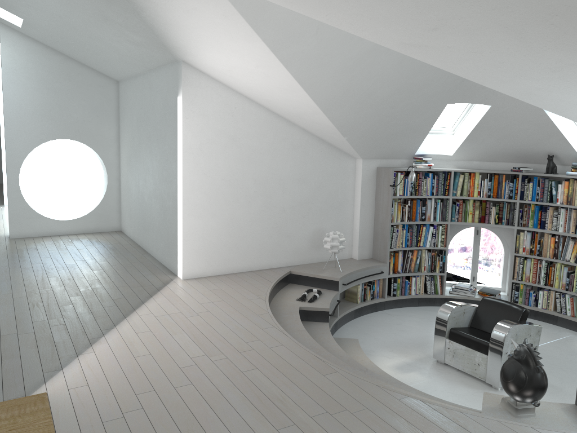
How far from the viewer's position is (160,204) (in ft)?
22.2

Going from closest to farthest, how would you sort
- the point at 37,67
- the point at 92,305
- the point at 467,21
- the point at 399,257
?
the point at 467,21
the point at 92,305
the point at 399,257
the point at 37,67

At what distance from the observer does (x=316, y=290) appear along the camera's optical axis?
6325 millimetres

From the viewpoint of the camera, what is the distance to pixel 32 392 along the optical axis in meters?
3.43

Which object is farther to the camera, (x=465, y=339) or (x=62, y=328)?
(x=465, y=339)

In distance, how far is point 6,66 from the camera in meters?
7.75

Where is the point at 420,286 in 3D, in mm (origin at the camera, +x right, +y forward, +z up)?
(1976, 7468, -1265)

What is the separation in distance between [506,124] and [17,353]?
239 inches

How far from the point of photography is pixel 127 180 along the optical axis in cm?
837

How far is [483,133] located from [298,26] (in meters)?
3.73

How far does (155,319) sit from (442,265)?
442 cm

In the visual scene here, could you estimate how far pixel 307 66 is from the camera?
473cm

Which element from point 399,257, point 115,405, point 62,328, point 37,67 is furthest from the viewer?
point 37,67

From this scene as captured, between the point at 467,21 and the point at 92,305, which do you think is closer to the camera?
the point at 467,21

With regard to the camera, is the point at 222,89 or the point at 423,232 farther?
the point at 423,232

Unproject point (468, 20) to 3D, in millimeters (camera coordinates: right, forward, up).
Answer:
(996, 2764, 1001)

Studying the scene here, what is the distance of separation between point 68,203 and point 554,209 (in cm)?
1028

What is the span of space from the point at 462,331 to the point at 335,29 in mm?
3408

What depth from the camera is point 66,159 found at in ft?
39.4

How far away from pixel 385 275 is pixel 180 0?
4.70 metres

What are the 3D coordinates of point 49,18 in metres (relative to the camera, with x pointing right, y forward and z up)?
(-2.98, 6.24, 2.29)

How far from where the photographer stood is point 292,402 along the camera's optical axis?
3.38 m

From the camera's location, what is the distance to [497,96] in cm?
608
